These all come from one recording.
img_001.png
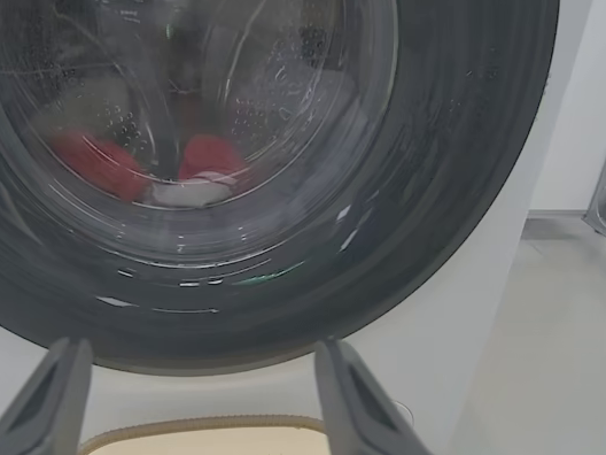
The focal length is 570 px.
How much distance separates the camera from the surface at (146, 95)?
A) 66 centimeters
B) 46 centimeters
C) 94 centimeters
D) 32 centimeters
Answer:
B
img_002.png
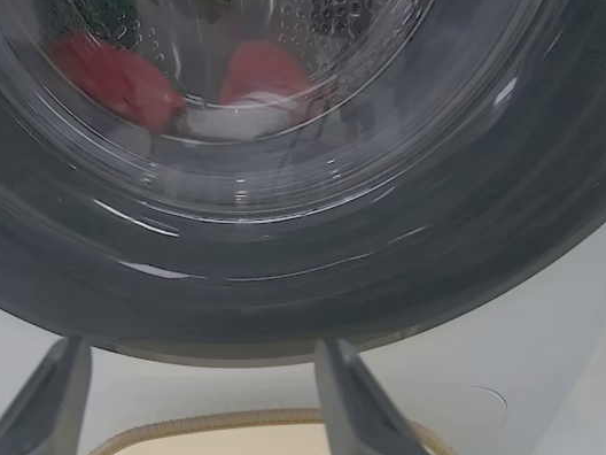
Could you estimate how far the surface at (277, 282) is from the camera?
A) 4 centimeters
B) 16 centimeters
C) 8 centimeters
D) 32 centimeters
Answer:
D
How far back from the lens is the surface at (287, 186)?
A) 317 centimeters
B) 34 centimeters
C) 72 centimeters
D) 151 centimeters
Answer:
B
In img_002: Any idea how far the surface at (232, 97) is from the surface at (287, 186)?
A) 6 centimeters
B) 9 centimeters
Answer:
B
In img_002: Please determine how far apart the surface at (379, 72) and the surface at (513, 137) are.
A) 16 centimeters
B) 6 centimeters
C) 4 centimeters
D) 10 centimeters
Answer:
D
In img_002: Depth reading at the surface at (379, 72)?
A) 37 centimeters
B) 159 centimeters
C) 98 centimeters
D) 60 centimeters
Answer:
A
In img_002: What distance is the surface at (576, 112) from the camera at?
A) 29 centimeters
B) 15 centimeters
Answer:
A
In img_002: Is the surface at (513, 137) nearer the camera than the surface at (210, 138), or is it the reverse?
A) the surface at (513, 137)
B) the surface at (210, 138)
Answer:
A
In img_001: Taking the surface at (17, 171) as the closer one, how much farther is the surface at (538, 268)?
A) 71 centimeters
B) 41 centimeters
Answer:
A
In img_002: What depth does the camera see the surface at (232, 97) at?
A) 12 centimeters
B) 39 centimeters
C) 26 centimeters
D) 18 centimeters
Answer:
B
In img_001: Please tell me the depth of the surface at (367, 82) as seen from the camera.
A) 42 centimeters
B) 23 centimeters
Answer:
A
